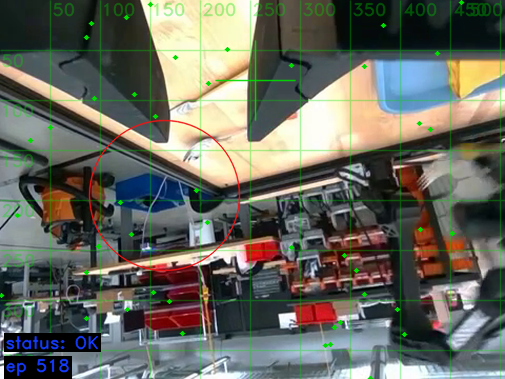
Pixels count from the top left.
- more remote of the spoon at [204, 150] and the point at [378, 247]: the point at [378, 247]
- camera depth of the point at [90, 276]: 3.5 metres
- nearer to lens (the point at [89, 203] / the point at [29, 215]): the point at [89, 203]
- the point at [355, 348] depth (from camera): 4.9 metres
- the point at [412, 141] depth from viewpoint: 0.7 metres
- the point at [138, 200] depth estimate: 3.0 metres
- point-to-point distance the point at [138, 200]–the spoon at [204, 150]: 2.6 metres
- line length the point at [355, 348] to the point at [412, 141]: 4.9 metres
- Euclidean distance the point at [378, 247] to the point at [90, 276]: 2.9 metres
